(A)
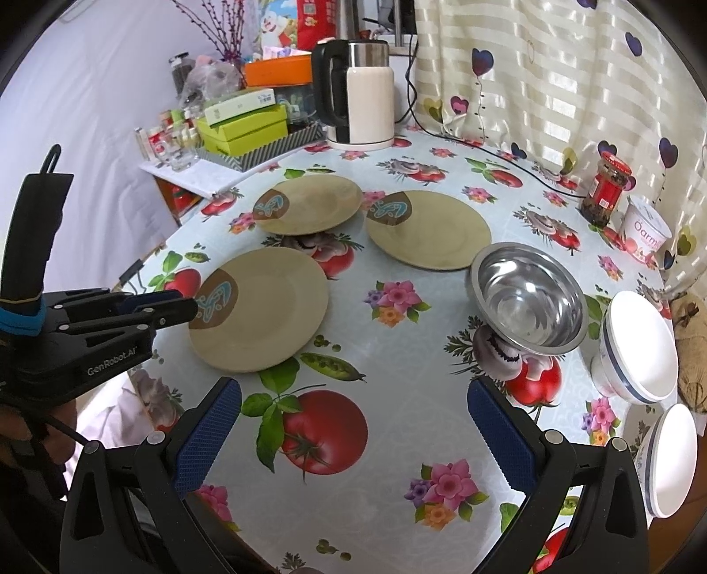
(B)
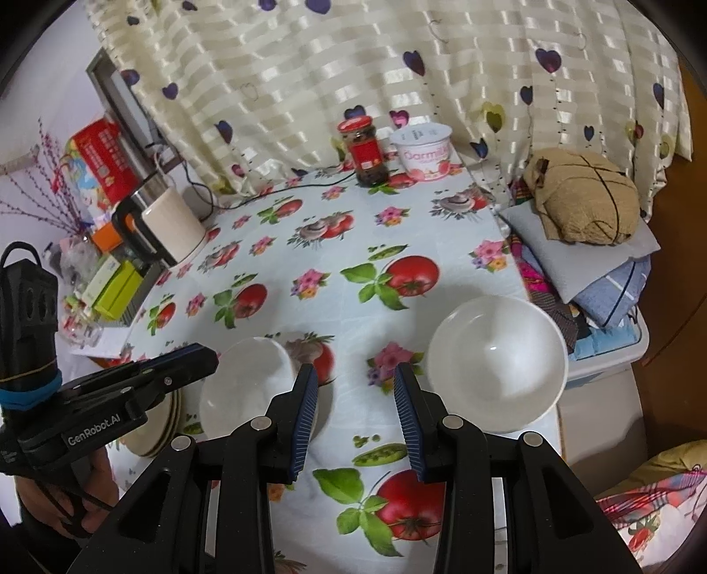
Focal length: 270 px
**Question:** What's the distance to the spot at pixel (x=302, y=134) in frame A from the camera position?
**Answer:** 0.514 m

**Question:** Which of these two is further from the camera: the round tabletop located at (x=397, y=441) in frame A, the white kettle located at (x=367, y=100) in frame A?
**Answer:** the white kettle

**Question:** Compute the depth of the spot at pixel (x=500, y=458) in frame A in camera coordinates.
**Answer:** 0.072 m

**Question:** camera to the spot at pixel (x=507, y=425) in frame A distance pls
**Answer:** 0.071 m

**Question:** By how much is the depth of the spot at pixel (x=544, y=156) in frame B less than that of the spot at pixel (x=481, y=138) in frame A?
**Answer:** 0.075 m

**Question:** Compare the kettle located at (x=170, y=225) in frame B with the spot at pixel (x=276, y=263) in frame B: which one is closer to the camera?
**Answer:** the spot at pixel (x=276, y=263) in frame B

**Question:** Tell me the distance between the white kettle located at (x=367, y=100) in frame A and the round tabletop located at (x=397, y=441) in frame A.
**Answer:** 0.521 m

